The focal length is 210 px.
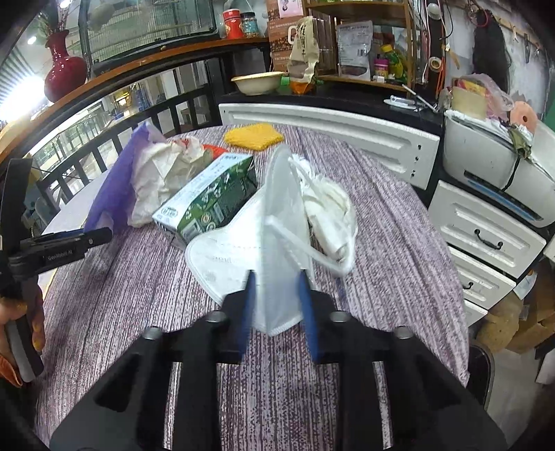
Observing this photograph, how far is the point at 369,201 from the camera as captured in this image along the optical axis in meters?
0.23

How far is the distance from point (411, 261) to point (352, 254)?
0.07 metres

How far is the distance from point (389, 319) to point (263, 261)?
0.357 ft

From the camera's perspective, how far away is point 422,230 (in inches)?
7.37

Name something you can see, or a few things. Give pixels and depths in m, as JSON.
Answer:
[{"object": "bundled white cloth", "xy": [330, 208], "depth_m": 0.168}, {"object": "crumpled white wrapper", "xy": [163, 173], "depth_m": 0.207}, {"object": "green carton", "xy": [212, 194], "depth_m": 0.193}, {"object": "yellow sponge cloth", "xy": [253, 137], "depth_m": 0.359}, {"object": "white face mask", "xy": [274, 236], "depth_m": 0.103}]

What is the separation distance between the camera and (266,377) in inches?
4.55

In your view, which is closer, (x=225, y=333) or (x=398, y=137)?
(x=225, y=333)

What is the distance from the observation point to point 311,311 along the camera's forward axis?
3.37 inches

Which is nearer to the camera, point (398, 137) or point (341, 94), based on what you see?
point (398, 137)

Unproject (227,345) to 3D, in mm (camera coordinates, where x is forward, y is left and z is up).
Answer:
(67, 19, -43)

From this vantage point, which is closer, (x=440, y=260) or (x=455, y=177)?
(x=440, y=260)

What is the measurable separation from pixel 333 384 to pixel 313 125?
60.1 cm

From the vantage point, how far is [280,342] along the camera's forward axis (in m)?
0.13

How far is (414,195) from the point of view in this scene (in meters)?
0.23

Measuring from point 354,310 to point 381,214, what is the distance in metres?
0.12

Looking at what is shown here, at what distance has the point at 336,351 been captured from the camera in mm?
64

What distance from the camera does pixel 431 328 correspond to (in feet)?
0.39

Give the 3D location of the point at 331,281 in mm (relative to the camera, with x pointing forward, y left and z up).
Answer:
(165, -42, -45)
